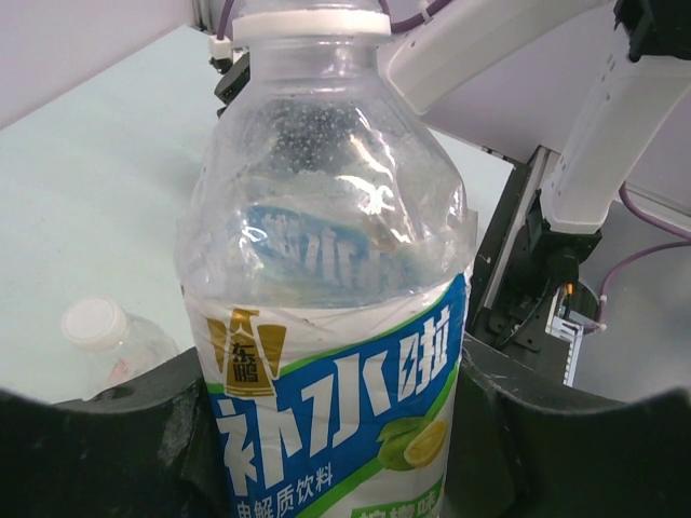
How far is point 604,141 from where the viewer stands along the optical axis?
360 mm

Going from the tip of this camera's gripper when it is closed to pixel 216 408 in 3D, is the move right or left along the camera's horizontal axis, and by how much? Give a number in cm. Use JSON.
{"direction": "left", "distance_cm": 2.5}

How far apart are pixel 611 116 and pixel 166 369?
38.3 centimetres

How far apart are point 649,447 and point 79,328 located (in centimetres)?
27.7

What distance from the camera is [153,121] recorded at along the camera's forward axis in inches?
26.43

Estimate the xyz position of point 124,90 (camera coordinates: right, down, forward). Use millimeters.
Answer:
(-380, -291, 708)

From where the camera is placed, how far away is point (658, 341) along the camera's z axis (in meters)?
0.555

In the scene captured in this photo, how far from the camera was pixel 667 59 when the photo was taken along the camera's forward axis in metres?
0.295

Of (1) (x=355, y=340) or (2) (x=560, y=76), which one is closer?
(1) (x=355, y=340)

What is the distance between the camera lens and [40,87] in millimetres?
668

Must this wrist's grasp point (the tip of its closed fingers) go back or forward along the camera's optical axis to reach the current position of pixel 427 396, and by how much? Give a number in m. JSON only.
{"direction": "back", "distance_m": 0.065}

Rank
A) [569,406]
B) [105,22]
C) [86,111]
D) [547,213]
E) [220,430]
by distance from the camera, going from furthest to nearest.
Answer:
[105,22] > [86,111] > [547,213] > [220,430] > [569,406]

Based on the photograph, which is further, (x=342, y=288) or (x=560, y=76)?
(x=560, y=76)

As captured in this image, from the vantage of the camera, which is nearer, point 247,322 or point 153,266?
point 247,322

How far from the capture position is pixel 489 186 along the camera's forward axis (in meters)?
0.692

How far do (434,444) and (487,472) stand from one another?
1.3 centimetres

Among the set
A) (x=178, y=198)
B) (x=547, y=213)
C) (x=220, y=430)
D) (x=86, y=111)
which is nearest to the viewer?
(x=220, y=430)

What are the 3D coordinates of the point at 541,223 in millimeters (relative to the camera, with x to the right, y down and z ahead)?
(212, -42, 463)

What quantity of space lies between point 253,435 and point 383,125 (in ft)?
0.223

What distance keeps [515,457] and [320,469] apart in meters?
0.038

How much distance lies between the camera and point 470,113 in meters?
0.786

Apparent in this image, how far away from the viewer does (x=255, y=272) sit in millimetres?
78

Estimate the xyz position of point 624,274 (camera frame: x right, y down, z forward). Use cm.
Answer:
(40.5, 1.8, 61.5)

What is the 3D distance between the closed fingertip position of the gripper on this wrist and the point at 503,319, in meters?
0.430

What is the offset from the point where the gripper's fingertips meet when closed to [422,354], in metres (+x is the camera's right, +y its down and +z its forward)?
(0.016, 0.000, -0.068)

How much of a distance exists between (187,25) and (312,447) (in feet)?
3.384

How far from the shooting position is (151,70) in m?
0.746
